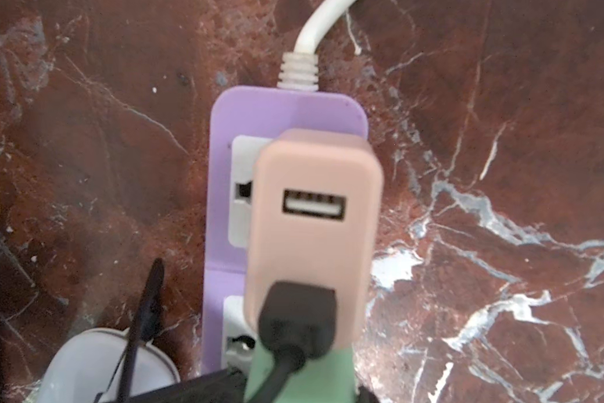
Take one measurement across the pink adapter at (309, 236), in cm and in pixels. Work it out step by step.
Physical span ≈ 2.5 cm
Opposite edges: (249, 229), (374, 244)
Span in the image = √((374 − 249)² + (244 − 229)²) = 126 px
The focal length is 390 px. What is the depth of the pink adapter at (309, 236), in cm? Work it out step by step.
Distance = focal length × physical span ÷ span in the image = 390 × 2.5 ÷ 126 = 7.7 cm
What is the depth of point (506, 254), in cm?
15.0
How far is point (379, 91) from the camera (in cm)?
14.5
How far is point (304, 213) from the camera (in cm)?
7.8
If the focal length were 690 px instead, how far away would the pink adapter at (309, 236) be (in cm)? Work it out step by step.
Distance = focal length × physical span ÷ span in the image = 690 × 2.5 ÷ 126 = 13.7 cm
